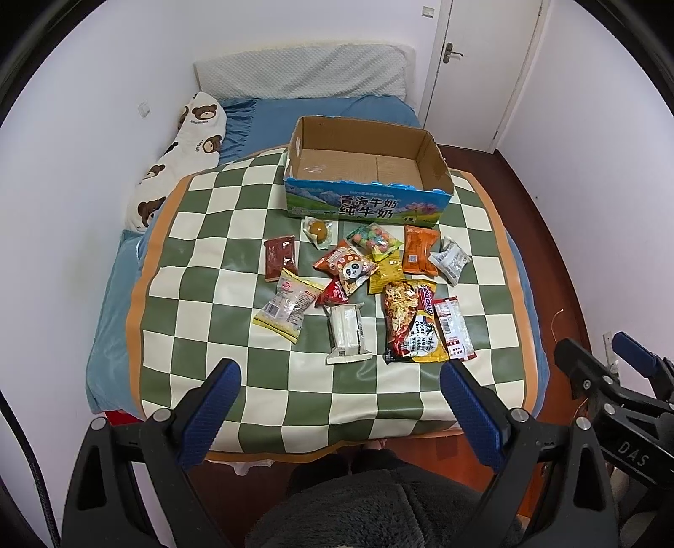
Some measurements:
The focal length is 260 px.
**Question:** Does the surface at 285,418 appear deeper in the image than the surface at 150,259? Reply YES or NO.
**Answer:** NO.

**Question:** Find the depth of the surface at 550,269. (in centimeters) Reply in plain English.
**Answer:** 123 centimetres from the camera.

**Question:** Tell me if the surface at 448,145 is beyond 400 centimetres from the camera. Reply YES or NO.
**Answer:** NO.

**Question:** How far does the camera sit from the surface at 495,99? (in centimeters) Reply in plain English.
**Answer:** It's about 139 centimetres away.

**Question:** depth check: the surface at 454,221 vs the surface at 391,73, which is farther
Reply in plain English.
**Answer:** I'd go with the surface at 391,73.

